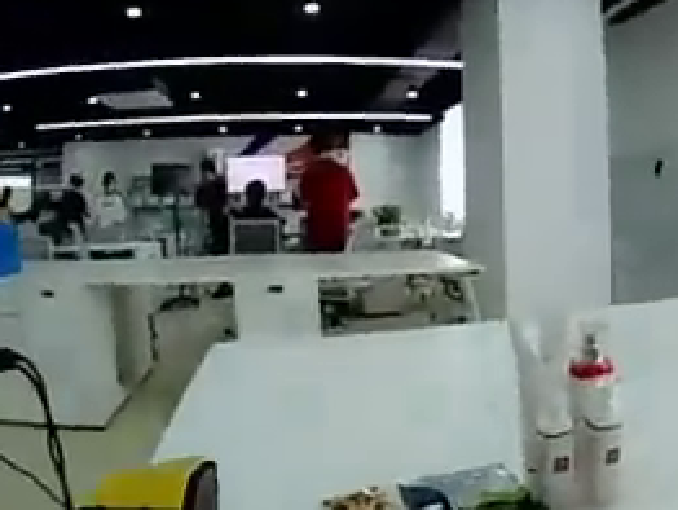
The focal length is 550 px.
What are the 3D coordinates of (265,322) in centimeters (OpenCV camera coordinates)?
(-34.9, 30.7, 251.2)

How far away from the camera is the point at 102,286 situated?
8.517ft

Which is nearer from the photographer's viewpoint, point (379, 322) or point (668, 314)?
point (668, 314)

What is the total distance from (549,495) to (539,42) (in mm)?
2836

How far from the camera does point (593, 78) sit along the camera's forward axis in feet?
9.029

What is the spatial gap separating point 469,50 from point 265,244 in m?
1.997

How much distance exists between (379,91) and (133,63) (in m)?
2.642

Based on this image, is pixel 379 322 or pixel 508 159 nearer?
pixel 508 159

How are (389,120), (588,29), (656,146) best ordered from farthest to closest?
(389,120), (656,146), (588,29)

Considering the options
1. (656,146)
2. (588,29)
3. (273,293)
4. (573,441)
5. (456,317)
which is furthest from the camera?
(456,317)

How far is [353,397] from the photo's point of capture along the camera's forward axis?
794 mm

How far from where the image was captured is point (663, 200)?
9.941 ft

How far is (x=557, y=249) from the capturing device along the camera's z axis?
2.817 m

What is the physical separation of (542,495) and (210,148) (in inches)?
247.64

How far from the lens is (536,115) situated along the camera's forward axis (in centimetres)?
275.0

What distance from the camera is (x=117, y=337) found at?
2944 millimetres

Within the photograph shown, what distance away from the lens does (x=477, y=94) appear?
3.103 metres

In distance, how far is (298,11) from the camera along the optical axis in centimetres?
417.2

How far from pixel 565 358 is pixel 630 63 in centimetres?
368.0

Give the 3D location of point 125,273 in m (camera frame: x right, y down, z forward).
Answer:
(-1.091, 0.104, 2.614)

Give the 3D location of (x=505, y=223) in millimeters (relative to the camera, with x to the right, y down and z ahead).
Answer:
(879, -162, 2793)

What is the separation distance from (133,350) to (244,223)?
4.390 ft

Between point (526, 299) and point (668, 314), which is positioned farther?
point (526, 299)
